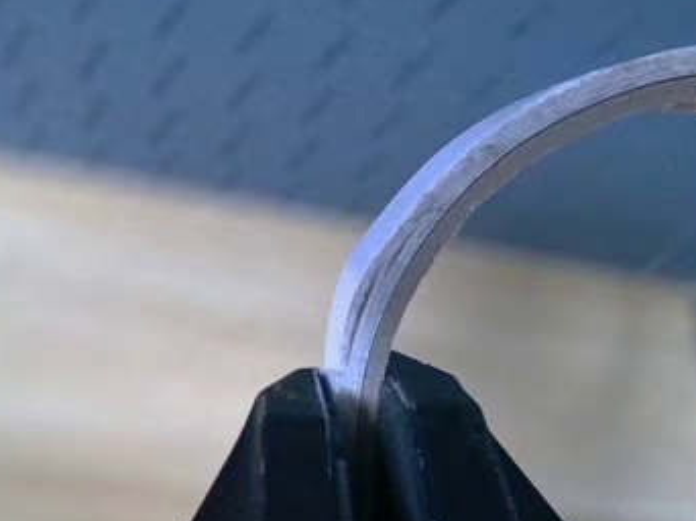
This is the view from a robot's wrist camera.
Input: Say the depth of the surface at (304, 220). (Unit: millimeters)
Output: 318 millimeters
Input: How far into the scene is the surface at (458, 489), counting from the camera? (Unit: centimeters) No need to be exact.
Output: 7 centimeters
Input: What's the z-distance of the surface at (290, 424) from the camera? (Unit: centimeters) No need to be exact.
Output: 8 centimeters
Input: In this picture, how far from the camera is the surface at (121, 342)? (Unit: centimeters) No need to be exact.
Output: 27 centimeters
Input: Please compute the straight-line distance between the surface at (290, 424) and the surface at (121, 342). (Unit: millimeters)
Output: 210 millimeters
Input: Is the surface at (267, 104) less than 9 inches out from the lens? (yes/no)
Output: no
